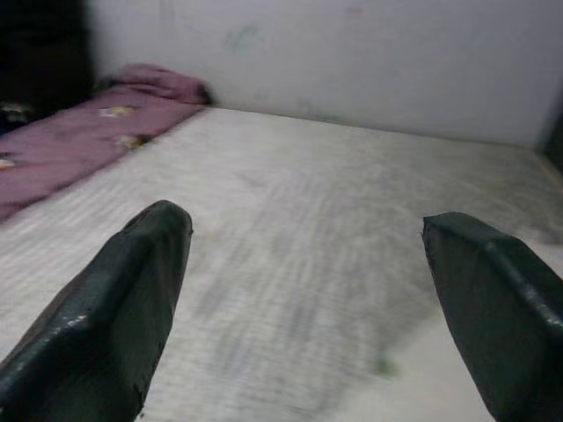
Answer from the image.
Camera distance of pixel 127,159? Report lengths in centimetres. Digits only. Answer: 100.9
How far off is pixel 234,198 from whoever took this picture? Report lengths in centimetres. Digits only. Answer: 84.9
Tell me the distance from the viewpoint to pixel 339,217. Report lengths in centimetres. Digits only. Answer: 79.6
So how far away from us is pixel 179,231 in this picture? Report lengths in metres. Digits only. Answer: 0.092
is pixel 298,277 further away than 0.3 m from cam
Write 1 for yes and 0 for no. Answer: 1
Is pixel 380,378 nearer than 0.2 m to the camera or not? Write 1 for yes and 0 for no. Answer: 0
